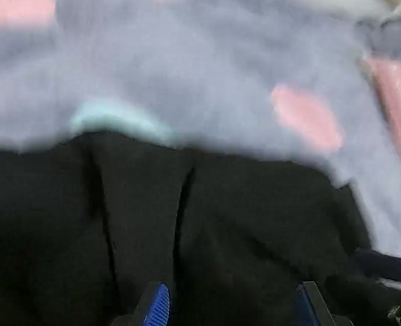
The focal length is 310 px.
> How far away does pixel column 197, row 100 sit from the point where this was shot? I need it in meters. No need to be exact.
Approx. 0.40 meters
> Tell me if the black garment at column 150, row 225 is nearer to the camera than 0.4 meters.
Yes
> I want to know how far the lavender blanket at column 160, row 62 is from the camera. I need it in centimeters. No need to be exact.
Approx. 40 centimeters
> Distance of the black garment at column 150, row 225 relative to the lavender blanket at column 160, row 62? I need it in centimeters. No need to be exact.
Approx. 26 centimeters
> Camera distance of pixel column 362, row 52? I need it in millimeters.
Approx. 779 millimeters
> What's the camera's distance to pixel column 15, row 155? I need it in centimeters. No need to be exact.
Approx. 22 centimeters
